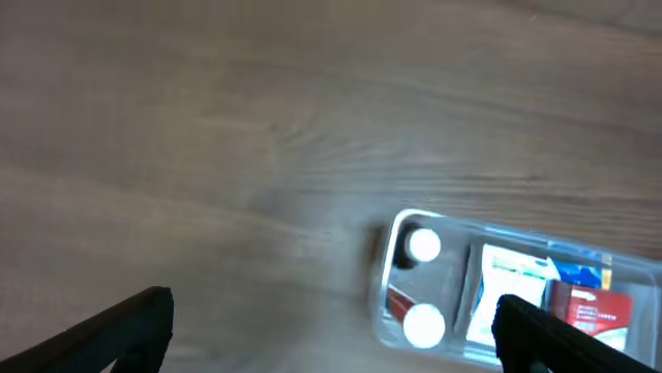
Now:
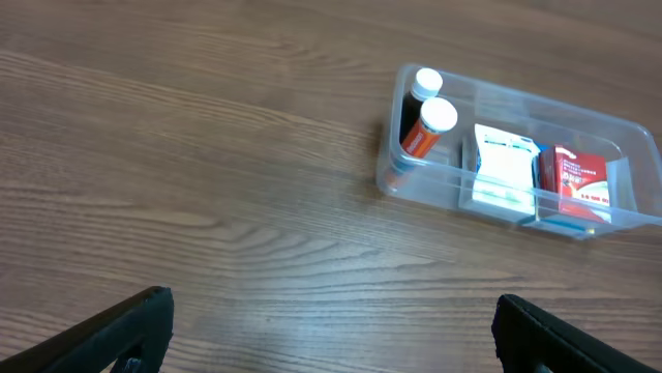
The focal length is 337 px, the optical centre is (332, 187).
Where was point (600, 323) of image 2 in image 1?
out of view
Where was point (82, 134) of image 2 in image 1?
[70, 262]
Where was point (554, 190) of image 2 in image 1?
hidden
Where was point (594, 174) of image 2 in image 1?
[613, 319]
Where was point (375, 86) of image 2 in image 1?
[377, 174]
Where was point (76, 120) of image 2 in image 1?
[62, 246]
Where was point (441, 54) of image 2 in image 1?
[462, 117]
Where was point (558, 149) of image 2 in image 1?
[574, 292]
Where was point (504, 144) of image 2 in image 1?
[514, 270]
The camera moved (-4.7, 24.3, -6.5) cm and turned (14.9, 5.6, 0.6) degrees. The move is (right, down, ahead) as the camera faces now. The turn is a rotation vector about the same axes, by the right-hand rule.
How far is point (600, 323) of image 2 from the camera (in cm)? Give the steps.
Same point in image 1: out of view, so can't triangulate
Depth: about 39.6 cm
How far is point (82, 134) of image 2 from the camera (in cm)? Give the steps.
Same point in image 1: (70, 262)
Lens distortion: small
Without the rotation = (70, 262) rotated by (-14.9, -5.6, -0.6) degrees = (-19, 378)
Parallax in y = 378 - 134 = 244 px
Pixels from centre = 378 - 187 = 191 px
Depth = (focal length * move down - pixels from centre * move ahead) / parallax = (337 * 24.3 - 191 * (-6.5)) / 244 = (8189.1 - (-1241.5)) / 244 = 9430.6 / 244 = 38.6 cm
